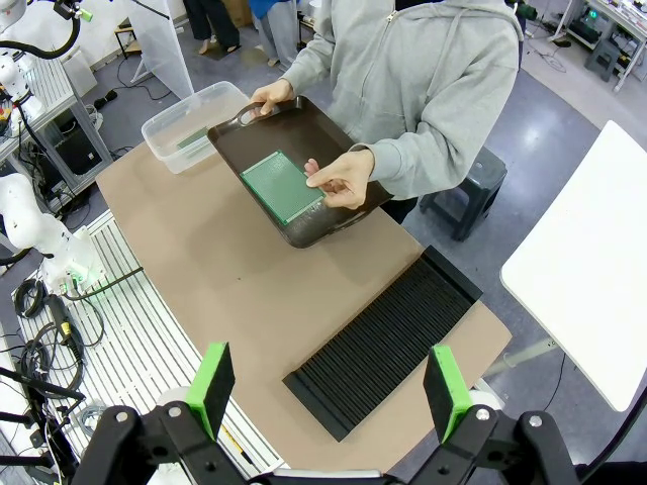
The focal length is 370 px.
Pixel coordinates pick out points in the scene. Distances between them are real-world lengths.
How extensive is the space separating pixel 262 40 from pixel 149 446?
2.806m

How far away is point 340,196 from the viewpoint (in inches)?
22.88

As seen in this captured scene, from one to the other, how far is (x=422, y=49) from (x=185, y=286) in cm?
77.4

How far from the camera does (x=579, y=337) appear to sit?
786 millimetres

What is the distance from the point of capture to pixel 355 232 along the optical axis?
3.072ft

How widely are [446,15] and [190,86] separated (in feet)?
6.184

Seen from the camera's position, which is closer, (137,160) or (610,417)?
(137,160)

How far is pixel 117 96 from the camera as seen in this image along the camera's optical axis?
244.3 cm

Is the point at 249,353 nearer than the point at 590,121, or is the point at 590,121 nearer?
the point at 249,353

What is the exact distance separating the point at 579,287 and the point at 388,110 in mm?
725

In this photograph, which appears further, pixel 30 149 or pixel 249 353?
pixel 30 149

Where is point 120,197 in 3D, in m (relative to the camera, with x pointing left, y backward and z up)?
(0.619, -0.984, 0.162)

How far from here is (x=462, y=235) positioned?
1880mm

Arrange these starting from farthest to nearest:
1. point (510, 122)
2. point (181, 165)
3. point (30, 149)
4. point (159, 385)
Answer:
point (510, 122), point (30, 149), point (181, 165), point (159, 385)

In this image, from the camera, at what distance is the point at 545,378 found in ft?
5.085

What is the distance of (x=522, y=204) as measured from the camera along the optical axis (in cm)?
204.8

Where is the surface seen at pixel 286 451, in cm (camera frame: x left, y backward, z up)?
(7.9, -69.8, -43.3)

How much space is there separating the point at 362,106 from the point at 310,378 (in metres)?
0.646

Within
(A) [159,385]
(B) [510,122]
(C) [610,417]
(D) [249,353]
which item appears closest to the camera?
(D) [249,353]

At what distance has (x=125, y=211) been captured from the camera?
3.159ft

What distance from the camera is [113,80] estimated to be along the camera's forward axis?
253.7 centimetres

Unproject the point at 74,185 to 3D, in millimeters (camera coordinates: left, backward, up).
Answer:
(1552, -1865, 406)

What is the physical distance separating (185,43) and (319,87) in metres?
1.452
